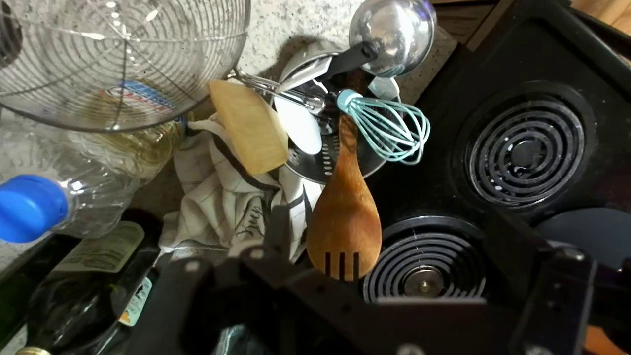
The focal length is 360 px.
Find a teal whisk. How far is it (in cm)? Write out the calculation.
Position in the image: (390, 126)
Opposite edges: (373, 151), (387, 100)
Span in pixels = sqrt((387 - 373)^2 + (151 - 100)^2) = 53 px
Actual span ≈ 4.6 cm
Distance = focal length * actual span / span in pixels = 360 * 4.6 / 53 = 31.2 cm
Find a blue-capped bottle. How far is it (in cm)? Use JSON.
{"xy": [32, 207], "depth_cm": 23.3}
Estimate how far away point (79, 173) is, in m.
0.27
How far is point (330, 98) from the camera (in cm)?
36.5
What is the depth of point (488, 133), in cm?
46.2
